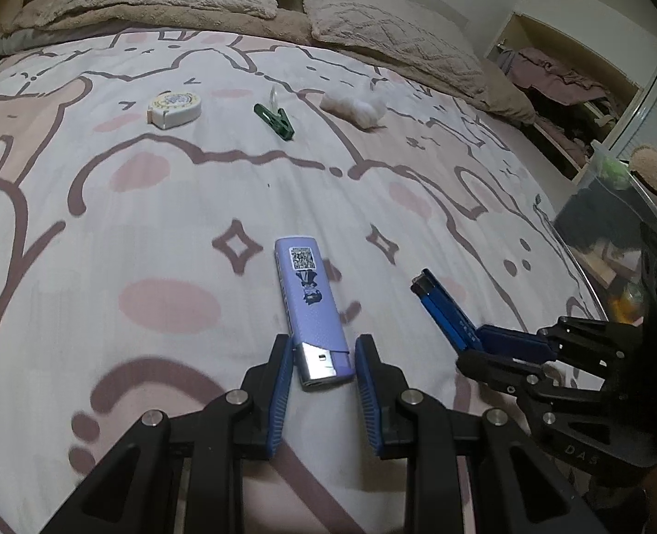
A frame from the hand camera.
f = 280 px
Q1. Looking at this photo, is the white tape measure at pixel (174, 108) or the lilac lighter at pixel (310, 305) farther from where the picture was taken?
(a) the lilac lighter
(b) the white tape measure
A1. b

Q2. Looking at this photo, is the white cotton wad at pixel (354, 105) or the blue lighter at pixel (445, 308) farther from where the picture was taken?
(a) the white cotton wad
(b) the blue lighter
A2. a

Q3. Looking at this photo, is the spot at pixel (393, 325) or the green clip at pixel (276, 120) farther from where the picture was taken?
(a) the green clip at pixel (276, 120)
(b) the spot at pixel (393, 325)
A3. a

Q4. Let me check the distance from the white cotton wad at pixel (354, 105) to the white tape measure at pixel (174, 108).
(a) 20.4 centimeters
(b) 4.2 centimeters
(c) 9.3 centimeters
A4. a

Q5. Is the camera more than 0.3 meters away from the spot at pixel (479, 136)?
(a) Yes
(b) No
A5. a

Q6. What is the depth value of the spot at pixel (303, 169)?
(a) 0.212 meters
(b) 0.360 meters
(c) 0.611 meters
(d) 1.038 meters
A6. a

